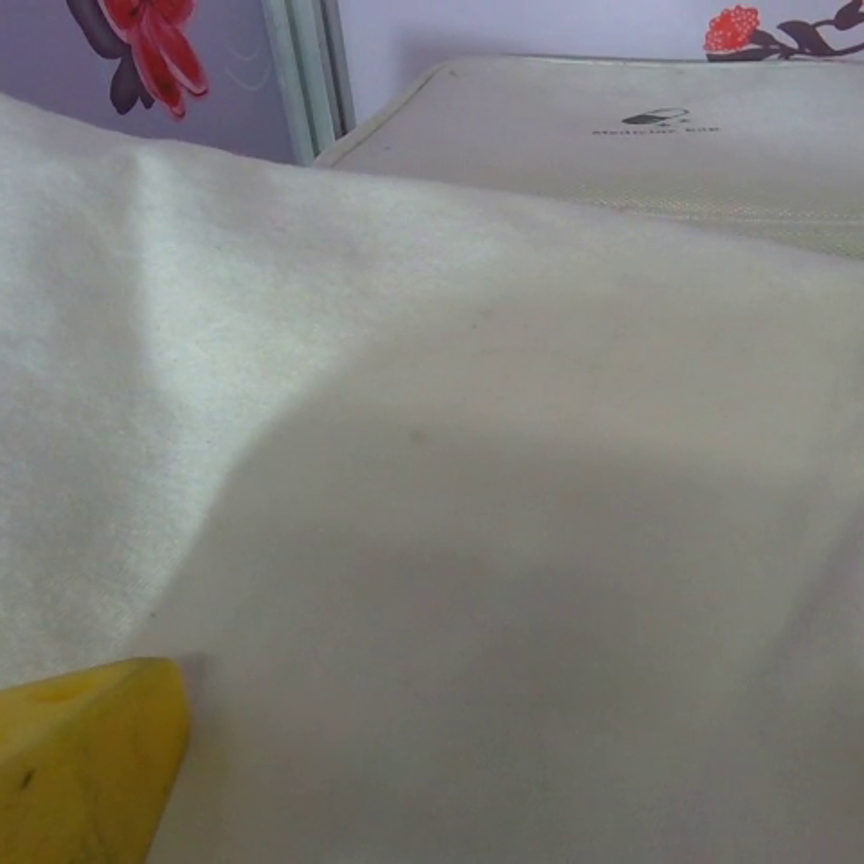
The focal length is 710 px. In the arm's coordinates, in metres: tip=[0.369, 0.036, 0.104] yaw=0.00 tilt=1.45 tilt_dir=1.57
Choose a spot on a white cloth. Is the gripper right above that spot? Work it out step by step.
White cloth: at (513, 503)
Where the gripper would land: (535, 664)
Offset right in the image ≈ -0.003 m
Offset up in the image ≈ 0.025 m
Image right, in the arm's axes = (cos(yaw), sin(yaw)) = (cos(0.00), sin(0.00)) = (1.000, 0.000)
Image up, in the arm's axes = (-sin(yaw), cos(yaw)) = (0.000, 1.000)
Move = offset right · image right + offset up · image up = -0.003 · (1.000, 0.000) + 0.025 · (0.000, 1.000) = (-0.003, 0.025) m
New position = tip + move = (0.369, 0.036) + (-0.003, 0.025) = (0.366, 0.061) m
Length of the move = √((-0.003)² + 0.025²) = 0.025 m
Lined up (within 0.02 m)? 0.025 ≥ 0.02, so no
